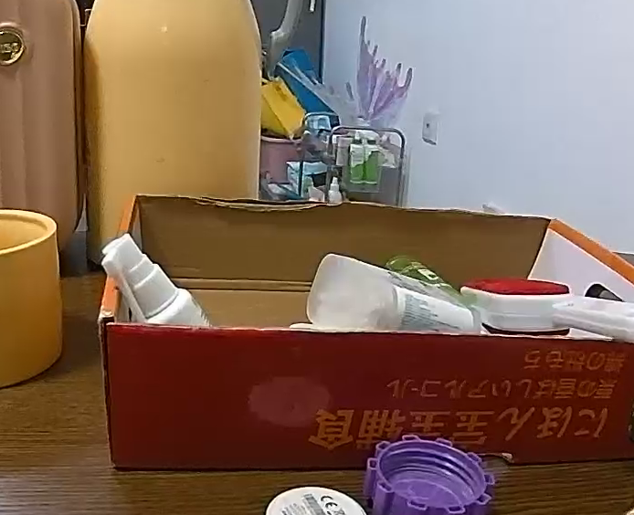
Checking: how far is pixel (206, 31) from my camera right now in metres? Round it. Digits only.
0.5
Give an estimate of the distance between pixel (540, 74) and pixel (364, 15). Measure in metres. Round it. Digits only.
1.2
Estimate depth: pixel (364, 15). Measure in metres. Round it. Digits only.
2.5
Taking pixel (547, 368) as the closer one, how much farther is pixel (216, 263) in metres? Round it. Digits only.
0.2
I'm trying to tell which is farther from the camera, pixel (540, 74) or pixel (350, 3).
pixel (350, 3)
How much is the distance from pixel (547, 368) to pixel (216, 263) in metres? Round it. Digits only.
0.3
